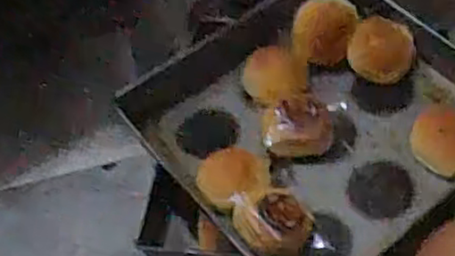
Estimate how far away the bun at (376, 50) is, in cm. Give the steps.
Edges: (346, 51), (415, 50)
Real size ≈ 10.3 cm
Size in pixels = √((415 − 346)² + (51 − 50)²) = 69 px
Focal length ≈ 650 px
Depth = focal length × real size ÷ size in pixels = 650 × 10.3 ÷ 69 = 97.0 cm
